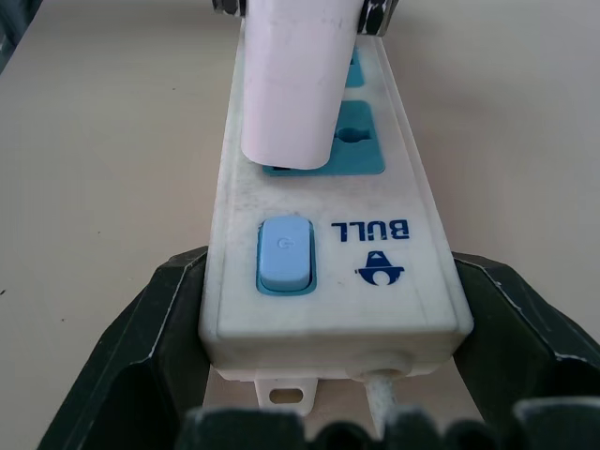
Euclidean distance the blue switch located at <284, 250> to the power strip located at <331, 247>: 1.1 cm
camera depth of the point at <346, 205>: 9.1 cm
the power strip located at <331, 247> distance from viewpoint: 8.4 cm
Euclidean distance the point at <341, 130> to the point at <260, 403>: 7.7 cm
the blue switch located at <284, 250> z distance from camera: 8.0 cm
camera depth of the point at <260, 403>: 9.3 cm
depth diff the point at <341, 130> - the point at <263, 40>: 3.1 cm
